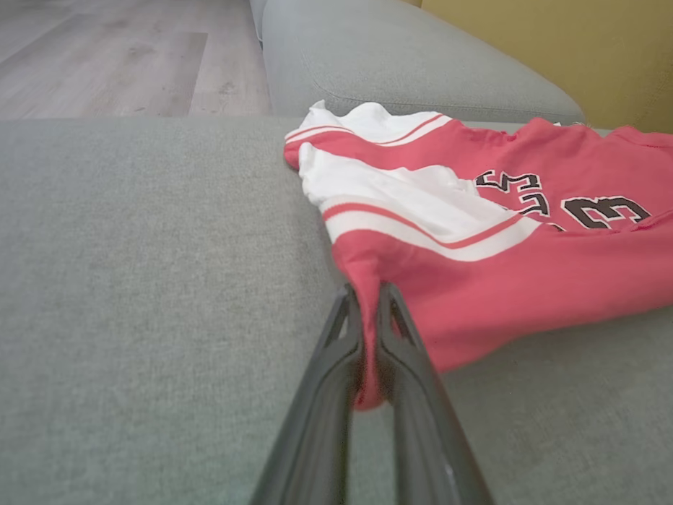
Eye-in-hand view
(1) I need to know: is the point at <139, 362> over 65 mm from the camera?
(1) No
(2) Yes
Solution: (2) Yes
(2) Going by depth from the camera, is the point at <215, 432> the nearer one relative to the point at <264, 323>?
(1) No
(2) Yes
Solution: (2) Yes
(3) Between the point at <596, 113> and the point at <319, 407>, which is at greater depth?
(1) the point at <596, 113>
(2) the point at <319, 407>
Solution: (1) the point at <596, 113>
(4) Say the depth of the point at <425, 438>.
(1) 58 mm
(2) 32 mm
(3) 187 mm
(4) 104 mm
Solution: (1) 58 mm
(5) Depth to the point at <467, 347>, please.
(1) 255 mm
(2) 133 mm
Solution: (2) 133 mm
